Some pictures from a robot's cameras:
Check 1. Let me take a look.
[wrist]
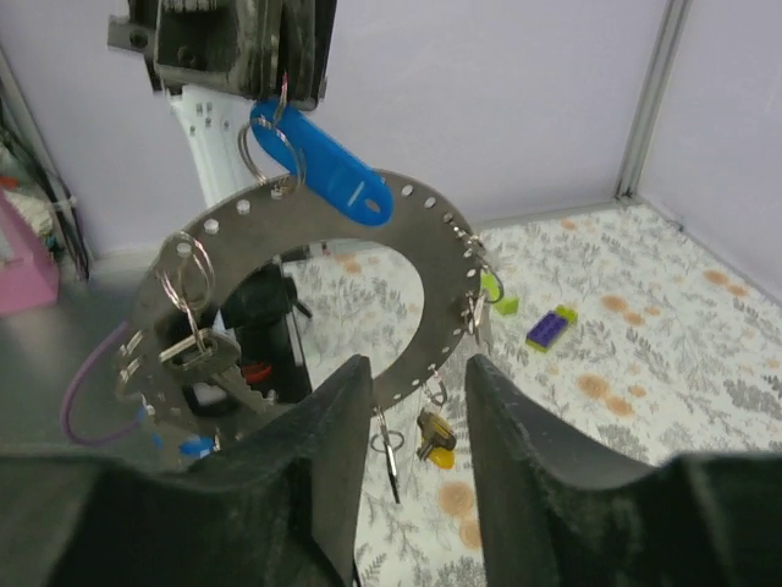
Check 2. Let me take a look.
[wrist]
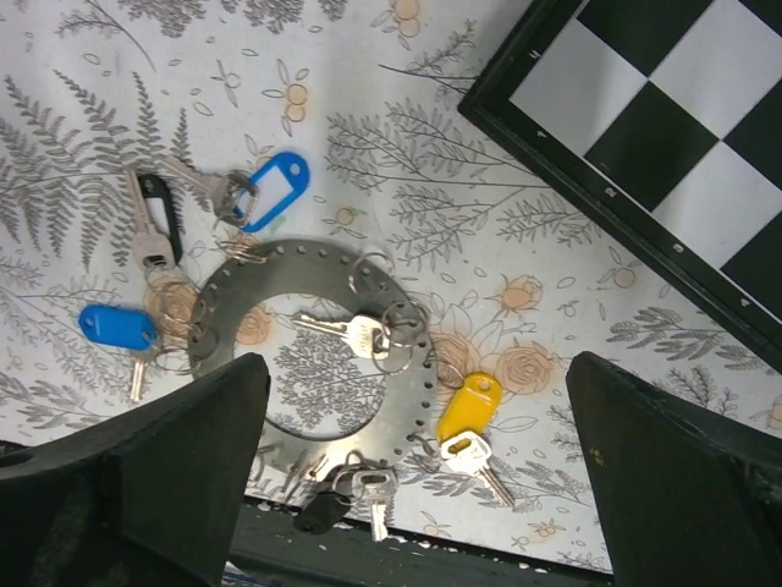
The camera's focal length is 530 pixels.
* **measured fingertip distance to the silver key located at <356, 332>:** 0.122 m
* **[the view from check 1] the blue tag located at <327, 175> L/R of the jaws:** Left
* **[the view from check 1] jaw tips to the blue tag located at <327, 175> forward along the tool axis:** 0.045 m
